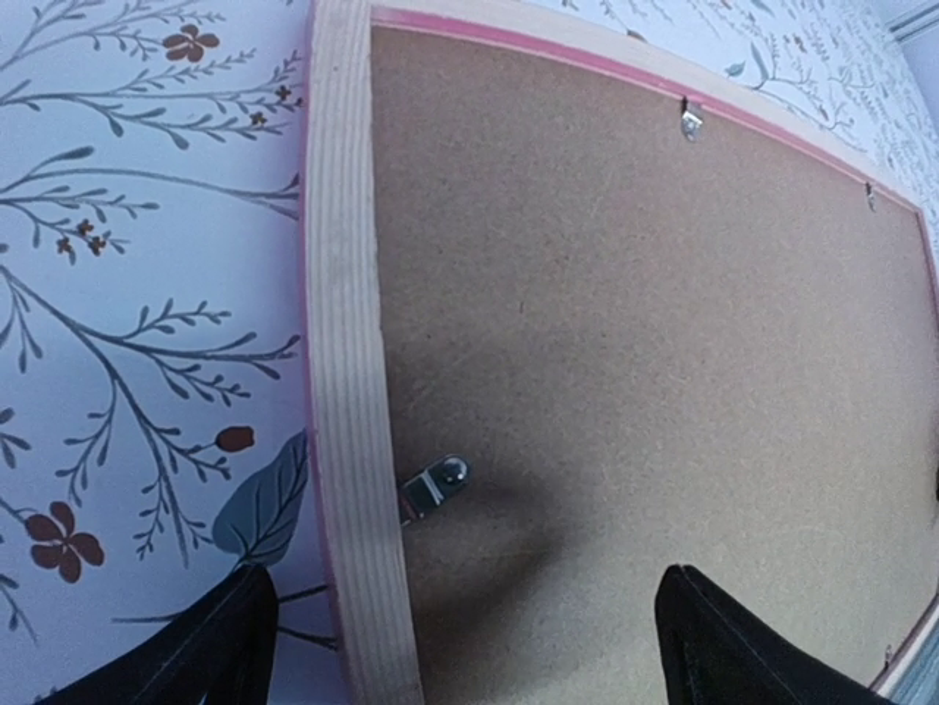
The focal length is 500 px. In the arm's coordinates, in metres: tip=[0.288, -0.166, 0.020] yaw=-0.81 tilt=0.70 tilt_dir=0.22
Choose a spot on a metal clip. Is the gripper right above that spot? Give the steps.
Metal clip: pixel (421, 492)
Where the gripper would land: (439, 576)
Gap right in the image ≈ -0.004 m
Gap up in the image ≈ 0.020 m
Image right, in the arm's axes = (cos(yaw), sin(yaw)) = (cos(-0.81), sin(-0.81)) = (0.689, -0.724)
Image up, in the arm's axes = (-sin(yaw), cos(yaw)) = (0.724, 0.689)
Move = gap right · image right + gap up · image up = -0.004 · (0.689, -0.724) + 0.020 · (0.724, 0.689) = (0.012, 0.017) m
Target = tip + move = (0.288, -0.166) + (0.012, 0.017) = (0.300, -0.149) m
Distance to move = √(0.012² + 0.017²) = 0.021 m
Lined up (within 0.02 m)? 0.021 ≥ 0.02, so no
